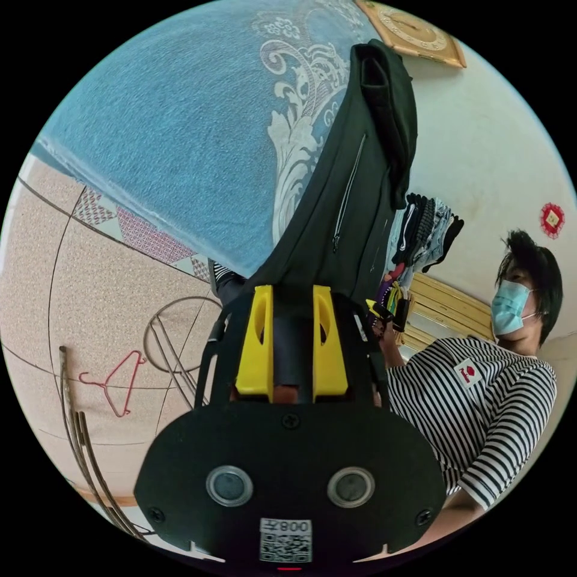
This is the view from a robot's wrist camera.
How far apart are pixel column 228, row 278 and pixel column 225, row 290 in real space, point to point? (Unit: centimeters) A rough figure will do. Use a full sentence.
The straight-line distance between pixel column 228, row 278 and pixel column 225, row 290 is 6 cm.
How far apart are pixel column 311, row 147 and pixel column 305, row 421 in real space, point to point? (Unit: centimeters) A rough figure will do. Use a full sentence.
The straight-line distance between pixel column 311, row 147 and pixel column 305, row 421 is 26 cm.
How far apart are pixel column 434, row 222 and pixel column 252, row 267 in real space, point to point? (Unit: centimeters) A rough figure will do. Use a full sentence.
The straight-line distance between pixel column 434, row 222 and pixel column 252, row 267 is 142 cm.
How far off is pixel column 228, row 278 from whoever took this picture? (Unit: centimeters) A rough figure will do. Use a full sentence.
The z-distance from the camera to pixel column 228, row 278 is 69 cm.
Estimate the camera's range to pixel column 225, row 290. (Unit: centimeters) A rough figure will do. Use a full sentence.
Pixel column 225, row 290 is at a depth of 67 cm.
